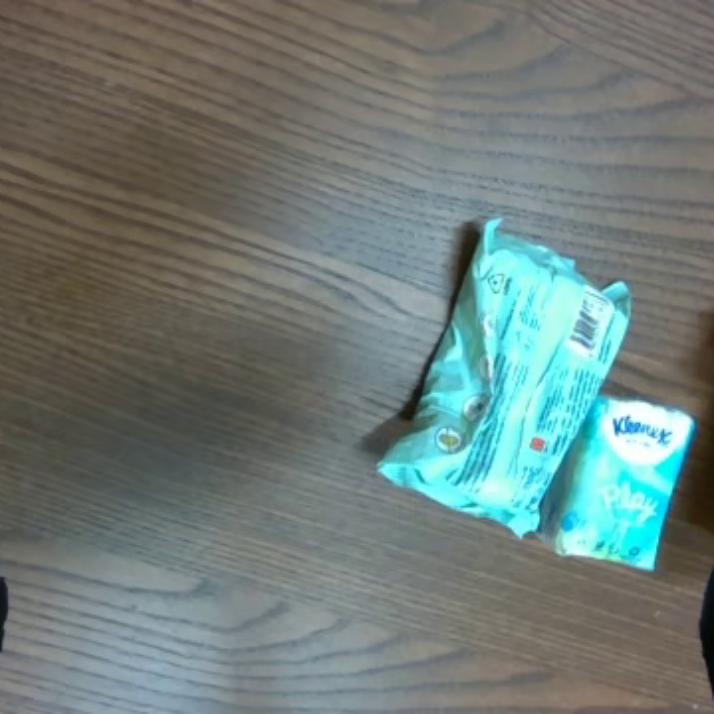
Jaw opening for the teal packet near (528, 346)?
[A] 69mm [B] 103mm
A
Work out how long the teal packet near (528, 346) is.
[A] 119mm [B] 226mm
A
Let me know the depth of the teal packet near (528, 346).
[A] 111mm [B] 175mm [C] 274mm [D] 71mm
C
